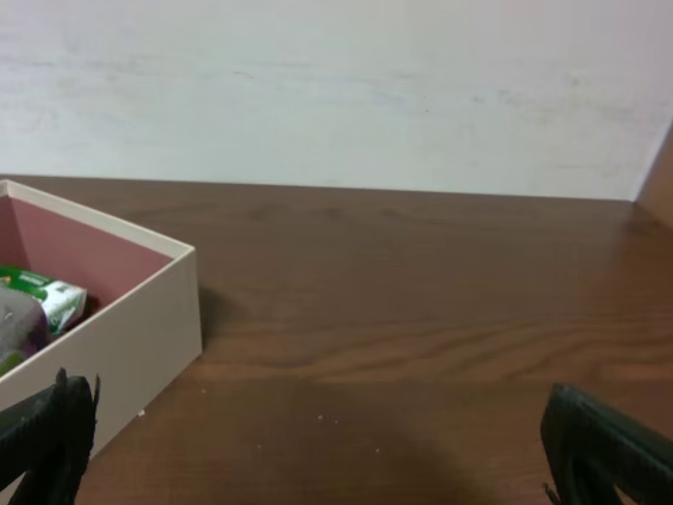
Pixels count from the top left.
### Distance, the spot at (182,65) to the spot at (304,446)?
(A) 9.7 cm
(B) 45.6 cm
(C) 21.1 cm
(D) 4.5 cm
(B)

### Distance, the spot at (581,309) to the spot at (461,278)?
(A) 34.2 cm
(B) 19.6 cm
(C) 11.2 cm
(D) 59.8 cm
(C)

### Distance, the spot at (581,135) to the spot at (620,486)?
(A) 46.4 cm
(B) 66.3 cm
(B)

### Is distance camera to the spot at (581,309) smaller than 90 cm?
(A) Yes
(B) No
(A)

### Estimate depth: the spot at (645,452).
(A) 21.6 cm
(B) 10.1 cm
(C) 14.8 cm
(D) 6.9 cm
(D)

